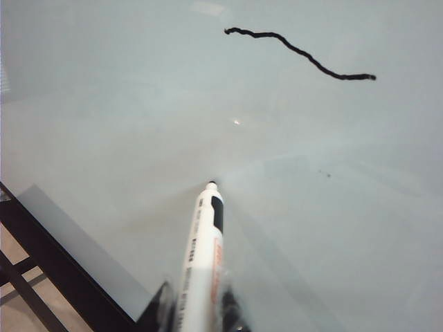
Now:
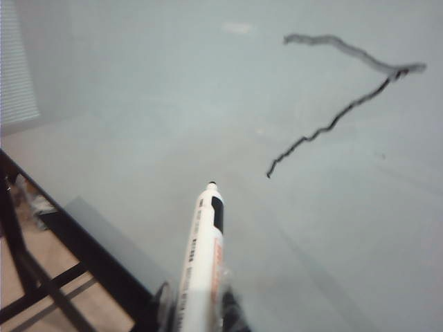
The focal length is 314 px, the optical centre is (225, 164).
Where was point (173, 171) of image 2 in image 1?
[117, 170]
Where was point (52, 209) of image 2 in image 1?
[4, 197]
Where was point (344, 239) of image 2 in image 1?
[287, 259]
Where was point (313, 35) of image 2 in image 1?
[255, 31]
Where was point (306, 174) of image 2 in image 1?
[249, 187]
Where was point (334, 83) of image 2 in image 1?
[277, 89]
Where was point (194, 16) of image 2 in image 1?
out of view
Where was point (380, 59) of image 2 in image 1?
[326, 66]
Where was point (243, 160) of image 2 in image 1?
[187, 166]
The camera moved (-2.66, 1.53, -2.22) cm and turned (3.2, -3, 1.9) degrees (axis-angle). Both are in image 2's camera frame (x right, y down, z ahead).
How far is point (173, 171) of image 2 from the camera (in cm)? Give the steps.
Match in image 1: (117, 170)
Lens distortion: small
Without the rotation = (117, 170) rotated by (-3.2, 3, -1.9) degrees = (135, 191)
Disparity in x = 135 - 173 = -38 px
Pixels from centre = 135 - 225 = -90 px
Depth = (focal length * move right - pixels from centre * move ahead) / disparity = (314 * (-2.66) - (-90) * (-2.22)) / (-38) = (-835.24 - 199.8) / (-38) = -1035.04 / (-38) = 27.2 cm
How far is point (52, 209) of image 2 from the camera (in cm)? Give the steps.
Match in image 1: (4, 197)
Lens distortion: small
Without the rotation = (4, 197) rotated by (-3.2, 3, -1.9) degrees = (28, 220)
Disparity in x = 28 - 52 = -24 px
Pixels from centre = 28 - 225 = -197 px
Depth = (focal length * move right - pixels from centre * move ahead) / disparity = (314 * (-2.66) - (-197) * (-2.22)) / (-24) = (-835.24 - 437.34) / (-24) = -1272.58 / (-24) = 53.0 cm
